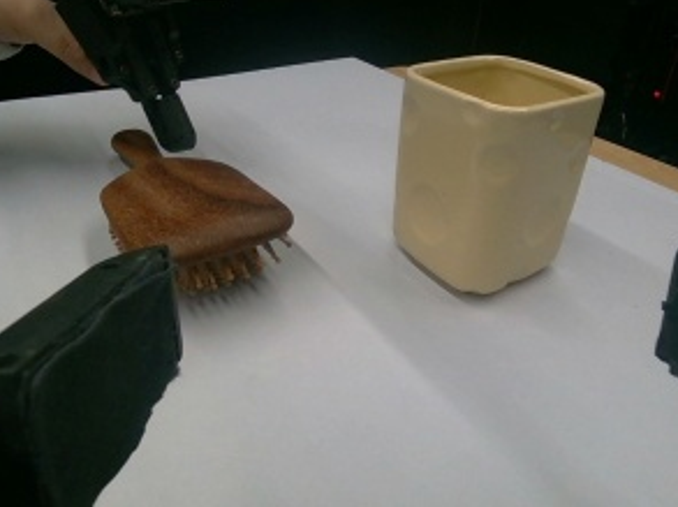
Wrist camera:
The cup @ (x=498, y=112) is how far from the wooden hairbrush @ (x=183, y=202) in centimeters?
16.0
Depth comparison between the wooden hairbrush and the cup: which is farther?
wooden hairbrush
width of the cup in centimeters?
9.8
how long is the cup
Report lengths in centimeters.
13.8
